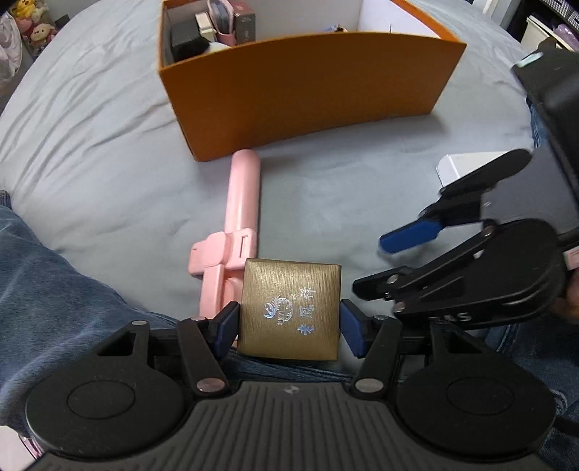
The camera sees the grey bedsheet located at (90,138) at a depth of 26 centimetres.
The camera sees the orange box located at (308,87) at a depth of 21 centimetres.
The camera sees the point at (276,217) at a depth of 24 centimetres.
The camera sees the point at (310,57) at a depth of 18 centimetres.
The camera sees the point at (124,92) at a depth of 29 centimetres.
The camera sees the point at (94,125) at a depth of 27 centimetres.
